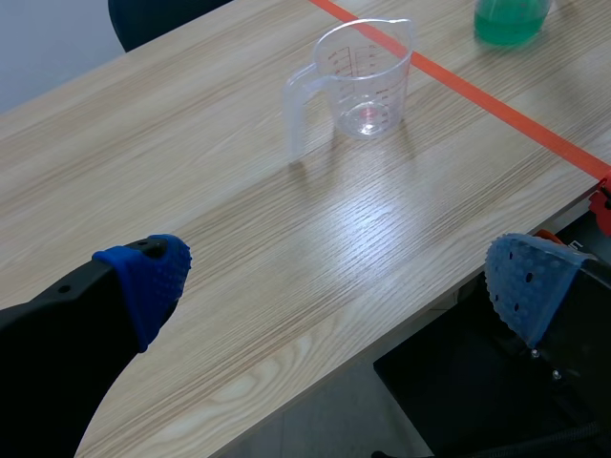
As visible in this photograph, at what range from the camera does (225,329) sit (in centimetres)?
30.9

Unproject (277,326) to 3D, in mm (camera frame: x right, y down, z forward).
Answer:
(-25, 72, 301)

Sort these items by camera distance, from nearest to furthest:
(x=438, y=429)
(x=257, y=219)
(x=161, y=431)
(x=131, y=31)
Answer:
(x=161, y=431) → (x=257, y=219) → (x=438, y=429) → (x=131, y=31)

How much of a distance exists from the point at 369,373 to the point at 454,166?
75.7cm

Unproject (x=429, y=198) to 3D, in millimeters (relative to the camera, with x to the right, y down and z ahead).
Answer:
(109, -34, 340)

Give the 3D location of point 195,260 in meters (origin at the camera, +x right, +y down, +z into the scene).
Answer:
(-0.106, 0.023, 0.351)

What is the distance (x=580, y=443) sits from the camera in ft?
1.246

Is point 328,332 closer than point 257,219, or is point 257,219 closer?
point 328,332

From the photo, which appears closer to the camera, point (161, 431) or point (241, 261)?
point (161, 431)

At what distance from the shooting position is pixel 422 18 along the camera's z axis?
0.496 metres

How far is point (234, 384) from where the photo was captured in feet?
0.929

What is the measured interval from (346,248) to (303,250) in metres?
0.038

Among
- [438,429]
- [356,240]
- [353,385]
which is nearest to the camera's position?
[356,240]

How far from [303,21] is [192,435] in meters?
0.546

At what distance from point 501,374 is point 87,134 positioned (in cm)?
61.1

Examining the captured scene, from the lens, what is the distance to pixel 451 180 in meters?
0.347

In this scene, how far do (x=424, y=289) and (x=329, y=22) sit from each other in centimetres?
42.8

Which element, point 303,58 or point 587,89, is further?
point 303,58

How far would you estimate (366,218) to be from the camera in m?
0.342

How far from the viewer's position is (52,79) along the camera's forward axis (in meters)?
0.777

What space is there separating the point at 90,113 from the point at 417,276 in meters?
0.493

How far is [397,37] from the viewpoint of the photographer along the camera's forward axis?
0.352 m

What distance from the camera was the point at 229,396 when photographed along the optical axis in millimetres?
279
